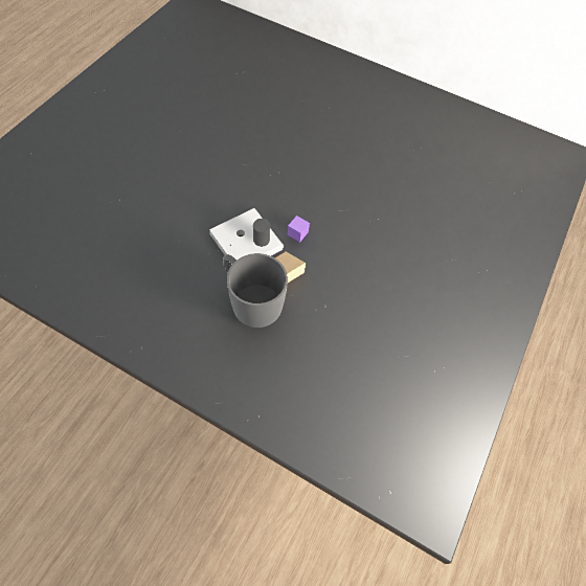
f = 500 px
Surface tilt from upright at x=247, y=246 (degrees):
89 deg
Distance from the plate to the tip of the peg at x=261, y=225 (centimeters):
4.3 cm
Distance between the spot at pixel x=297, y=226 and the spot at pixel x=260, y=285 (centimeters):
12.7 cm
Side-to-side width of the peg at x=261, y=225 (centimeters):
2.9 cm
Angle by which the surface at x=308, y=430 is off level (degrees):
0 deg
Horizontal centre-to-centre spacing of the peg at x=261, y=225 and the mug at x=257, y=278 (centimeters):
12.3 cm
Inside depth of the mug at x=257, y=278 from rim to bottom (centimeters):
8.4 cm
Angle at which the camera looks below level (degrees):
61 deg
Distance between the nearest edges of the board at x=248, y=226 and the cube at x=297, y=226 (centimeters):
2.5 cm
